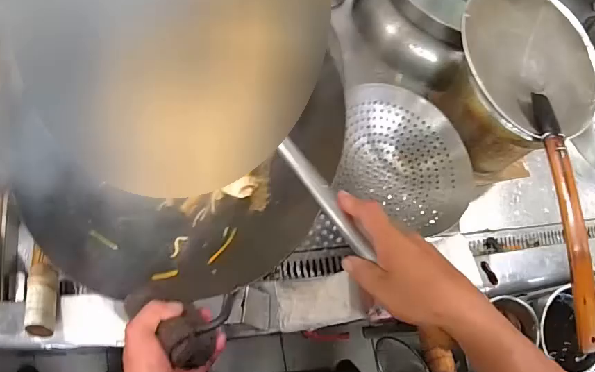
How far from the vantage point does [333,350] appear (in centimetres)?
138.6

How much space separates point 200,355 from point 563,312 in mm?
590

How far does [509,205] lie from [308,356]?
0.896m

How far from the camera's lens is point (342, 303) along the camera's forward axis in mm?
622

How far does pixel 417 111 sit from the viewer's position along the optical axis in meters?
0.745

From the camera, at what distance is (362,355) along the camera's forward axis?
1379 millimetres

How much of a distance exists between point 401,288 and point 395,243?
0.039m

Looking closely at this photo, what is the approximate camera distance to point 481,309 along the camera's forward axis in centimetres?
32.2

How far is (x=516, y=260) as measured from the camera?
684 millimetres

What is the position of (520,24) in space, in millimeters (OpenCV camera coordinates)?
(396, -310, 671)

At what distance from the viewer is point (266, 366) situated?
1.295m

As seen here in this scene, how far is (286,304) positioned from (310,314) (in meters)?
0.040

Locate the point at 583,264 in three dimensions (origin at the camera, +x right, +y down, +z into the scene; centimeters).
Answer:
(39.7, 10.7, 49.4)

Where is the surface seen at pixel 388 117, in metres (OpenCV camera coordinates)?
(0.159, -0.123, 0.744)

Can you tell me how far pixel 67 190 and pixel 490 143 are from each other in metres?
0.665

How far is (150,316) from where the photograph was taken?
0.383 metres

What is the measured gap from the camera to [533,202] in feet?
2.610
